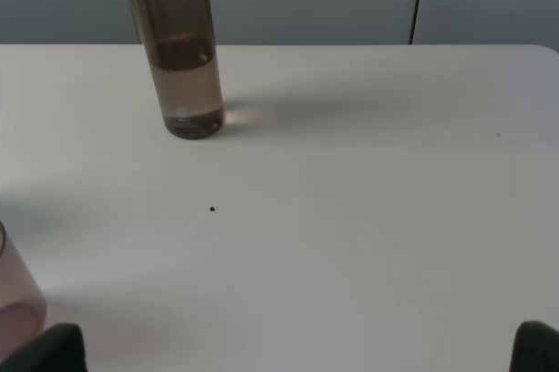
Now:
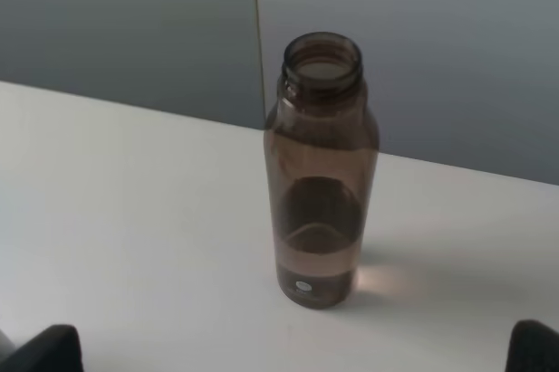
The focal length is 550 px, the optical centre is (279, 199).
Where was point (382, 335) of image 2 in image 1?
[248, 142]
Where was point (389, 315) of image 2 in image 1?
[251, 132]
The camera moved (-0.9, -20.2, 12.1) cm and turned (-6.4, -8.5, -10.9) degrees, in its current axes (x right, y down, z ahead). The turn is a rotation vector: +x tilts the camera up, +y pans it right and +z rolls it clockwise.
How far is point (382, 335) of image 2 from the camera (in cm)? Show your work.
Match in image 1: (248, 142)
Lens distortion: small
Corrected for the turn = (248, 142) rotated by (6.4, 8.5, 10.9) degrees = (347, 82)
Disparity in y = 82 − 335 = -253 px
Pixels from centre = 82 − 199 = -117 px
Depth = (focal length × move down − pixels from centre × move ahead) / disparity = (550 × (-20.2) − (-117) × 12.1) / (-253) = (-11110 − (-1415.7)) / (-253) = -9694.3 / (-253) = 38.3 cm
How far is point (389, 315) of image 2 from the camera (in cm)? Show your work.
Match in image 1: (251, 132)
Lens distortion: small
Corrected for the turn = (251, 132) rotated by (6.4, 8.5, 10.9) degrees = (352, 72)
Disparity in y = 72 − 315 = -243 px
Pixels from centre = 72 − 199 = -127 px
Depth = (focal length × move down − pixels from centre × move ahead) / disparity = (550 × (-20.2) − (-127) × 12.1) / (-243) = (-11110 − (-1536.7)) / (-243) = -9573.3 / (-243) = 39.4 cm
